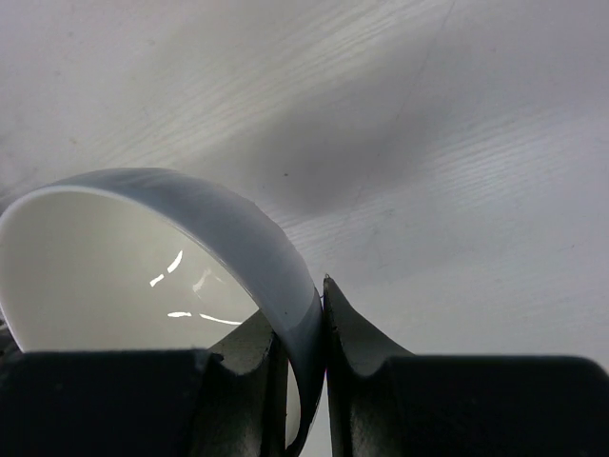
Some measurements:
1. depth of pixel (524,319)
0.226m, roughly.
2. Which has the larger distance to the camera, pixel (481,87) or pixel (29,21)?
pixel (29,21)
3. Nearer to camera: pixel (425,238), or pixel (563,142)?
The nearer one is pixel (563,142).
4. Using depth, how far is pixel (563,142) from pixel (425,238)?
Roughly 0.082m.
5. Need depth of pixel (460,175) from the camera.
The depth is 0.197m.
6. What's the camera's distance to pixel (346,233)?
The depth is 0.225m.
